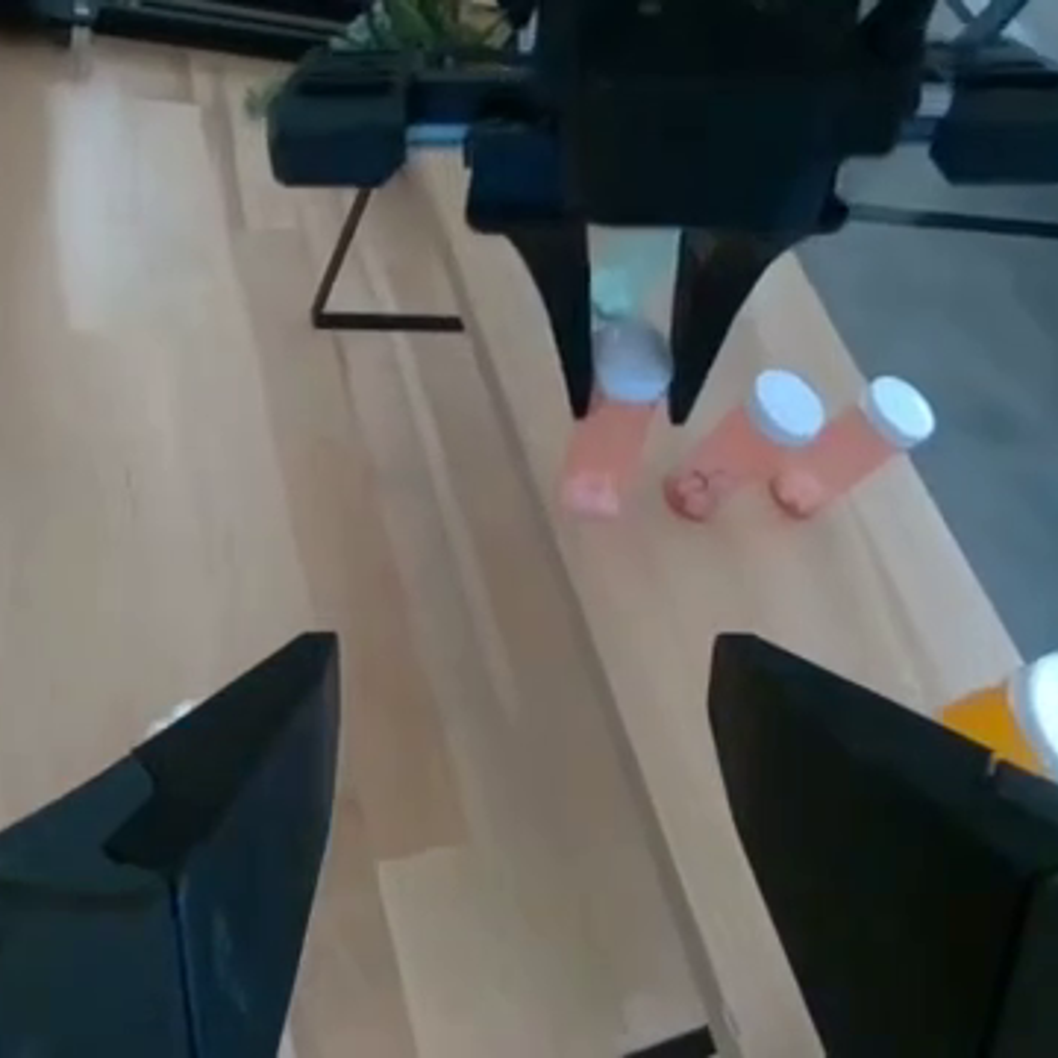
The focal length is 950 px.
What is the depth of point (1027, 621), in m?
2.040
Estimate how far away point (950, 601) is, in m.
0.383
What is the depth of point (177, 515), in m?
0.451
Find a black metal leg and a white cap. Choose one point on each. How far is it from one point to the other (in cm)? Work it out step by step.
Black metal leg: at (330, 321), depth ≈ 54.7 cm
White cap: at (900, 412), depth ≈ 33.3 cm
Difference in the image plane ≈ 23.4 cm
Depth difference = 54.7 - 33.3 = 21.4 cm
Straight-line distance = √(difference in the image plane² + depth difference²) = √(23.4² + 21.4²) = 31.7 cm
